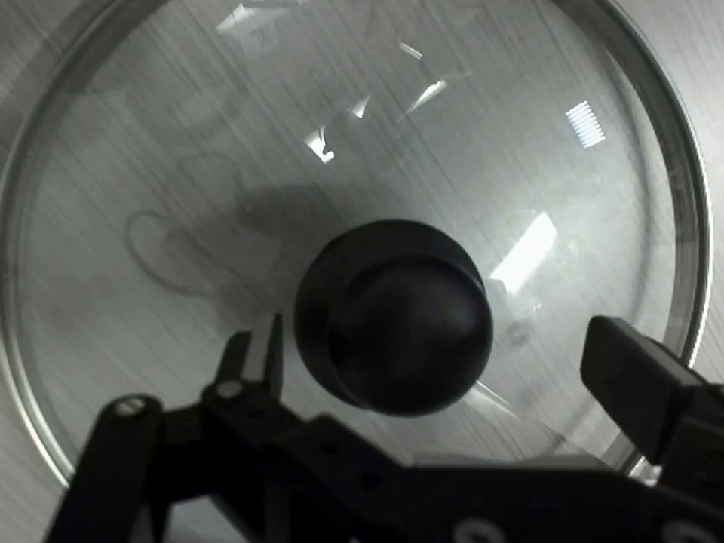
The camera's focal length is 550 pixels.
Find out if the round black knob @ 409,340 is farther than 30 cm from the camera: no
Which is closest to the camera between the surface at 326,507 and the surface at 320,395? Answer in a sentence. The surface at 326,507 is the nearer one.
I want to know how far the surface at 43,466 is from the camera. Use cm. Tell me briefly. 20.5 cm, roughly.
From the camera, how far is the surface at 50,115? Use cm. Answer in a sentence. The depth is 17.8 cm.
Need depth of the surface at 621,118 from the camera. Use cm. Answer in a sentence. It's 21.0 cm away.
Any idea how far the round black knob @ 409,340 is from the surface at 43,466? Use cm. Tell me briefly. Looks like 15.7 cm.
